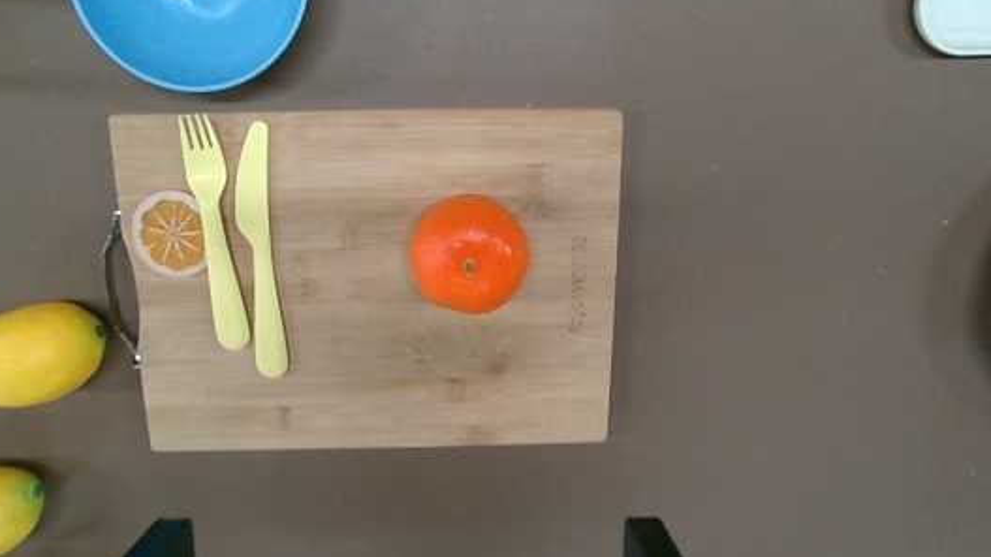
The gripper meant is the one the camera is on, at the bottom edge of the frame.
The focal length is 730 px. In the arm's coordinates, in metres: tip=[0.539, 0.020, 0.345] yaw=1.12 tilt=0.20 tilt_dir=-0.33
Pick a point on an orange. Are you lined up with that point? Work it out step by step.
Orange: pixel (471, 251)
Going straight down, the gripper lands at: (427, 224)
Offset right in the picture ≈ 0.025 m
Offset up in the picture ≈ -0.013 m
Picture right, in the arm's axes = (cos(yaw), sin(yaw)) = (cos(1.12), sin(1.12)) = (0.436, 0.900)
Picture up, in the arm's axes = (-sin(yaw), cos(yaw)) = (-0.900, 0.436)
Move = offset right × picture right + offset up × picture up = 0.025 × (0.436, 0.900) + (-0.013) × (-0.900, 0.436) = (0.023, 0.017) m
New position = tip + move = (0.539, 0.020) + (0.023, 0.017) = (0.562, 0.037) m
Length of the move = √(0.023² + 0.017²) = 0.029 m
Lined up (within 0.02 m)? 0.029 ≥ 0.02, so no
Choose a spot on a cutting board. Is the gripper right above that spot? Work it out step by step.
Cutting board: pixel (395, 371)
Going straight down, the gripper lands at: (427, 224)
Offset right in the picture ≈ -0.026 m
Offset up in the picture ≈ -0.115 m
Picture right, in the arm's axes = (cos(yaw), sin(yaw)) = (cos(1.12), sin(1.12)) = (0.436, 0.900)
Picture up, in the arm's axes = (-sin(yaw), cos(yaw)) = (-0.900, 0.436)
Move = offset right × picture right + offset up × picture up = -0.026 × (0.436, 0.900) + (-0.115) × (-0.900, 0.436) = (0.092, -0.074) m
New position = tip + move = (0.539, 0.020) + (0.092, -0.074) = (0.631, -0.054) m
Length of the move = √(0.092² + (-0.074)²) = 0.118 m
Lined up (within 0.02 m)? 0.118 ≥ 0.02, so no
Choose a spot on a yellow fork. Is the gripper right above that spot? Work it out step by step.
Yellow fork: pixel (198, 138)
Going straight down, the gripper lands at: (427, 224)
Offset right in the picture ≈ -0.145 m
Offset up in the picture ≈ 0.050 m
Picture right, in the arm's axes = (cos(yaw), sin(yaw)) = (cos(1.12), sin(1.12)) = (0.436, 0.900)
Picture up, in the arm's axes = (-sin(yaw), cos(yaw)) = (-0.900, 0.436)
Move = offset right × picture right + offset up × picture up = -0.145 × (0.436, 0.900) + 0.050 × (-0.900, 0.436) = (-0.108, -0.109) m
New position = tip + move = (0.539, 0.020) + (-0.108, -0.109) = (0.431, -0.089) m
Length of the move = √((-0.108)² + (-0.109)²) = 0.153 m
Lined up (within 0.02 m)? 0.153 ≥ 0.02, so no
